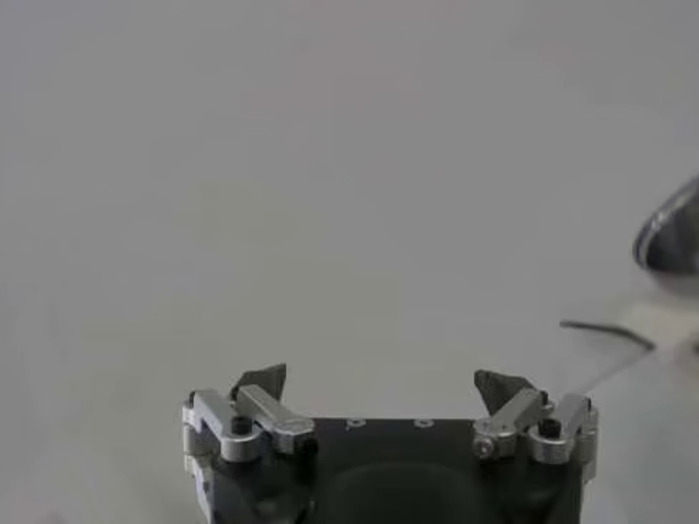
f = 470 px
Query: Find the distance between the spot at pixel (561, 268) and the camera. Give it in centimeters.
Result: approx. 65.2 cm
Query: What depth does the camera see the spot at pixel (406, 231) at, in centimeters?
Result: approx. 65.4 cm
Query: For the log: distance between the spot at pixel (175, 449) and the spot at pixel (275, 252), in centimeters?
Result: approx. 32.8 cm
